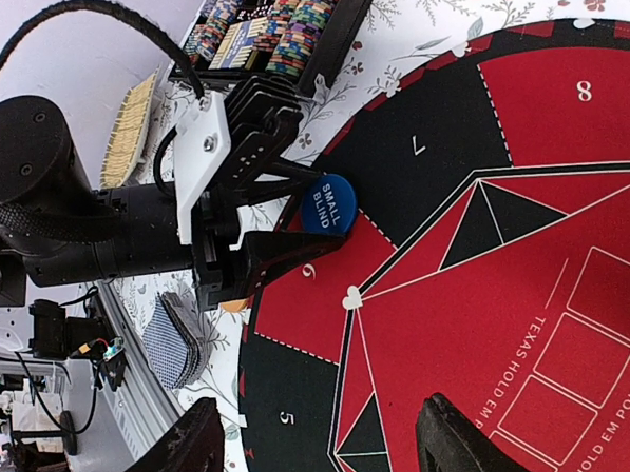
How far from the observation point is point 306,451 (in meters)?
0.235

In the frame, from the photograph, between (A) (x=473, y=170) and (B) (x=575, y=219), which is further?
(A) (x=473, y=170)

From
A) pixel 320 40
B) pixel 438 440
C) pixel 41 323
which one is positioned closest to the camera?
pixel 438 440

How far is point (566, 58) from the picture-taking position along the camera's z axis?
0.545 feet

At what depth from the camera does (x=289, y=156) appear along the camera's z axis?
30.6cm

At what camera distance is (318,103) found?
0.296m

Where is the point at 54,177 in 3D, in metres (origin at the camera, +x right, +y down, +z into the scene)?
(-0.102, -0.023, 0.115)

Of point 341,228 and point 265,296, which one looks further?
point 265,296

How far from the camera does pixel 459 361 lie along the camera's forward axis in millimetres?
184

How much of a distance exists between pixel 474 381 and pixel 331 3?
30.3 centimetres

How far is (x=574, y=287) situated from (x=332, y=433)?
0.592 ft

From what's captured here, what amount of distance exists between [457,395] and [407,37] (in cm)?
25.6

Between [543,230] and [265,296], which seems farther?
[265,296]

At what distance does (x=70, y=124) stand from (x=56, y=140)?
0.566 metres

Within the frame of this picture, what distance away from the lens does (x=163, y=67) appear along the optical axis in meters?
0.601

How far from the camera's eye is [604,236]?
0.145 metres

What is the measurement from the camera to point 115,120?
58.7cm

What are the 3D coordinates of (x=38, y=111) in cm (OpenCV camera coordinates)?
(-11.9, -5.3, 11.7)

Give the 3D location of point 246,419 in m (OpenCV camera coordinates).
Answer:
(-0.059, 0.159, 0.279)

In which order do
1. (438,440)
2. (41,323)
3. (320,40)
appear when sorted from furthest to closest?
1. (41,323)
2. (320,40)
3. (438,440)

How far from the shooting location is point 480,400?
0.561 feet

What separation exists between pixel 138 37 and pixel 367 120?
21.72 inches

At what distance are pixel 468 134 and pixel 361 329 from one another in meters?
0.142
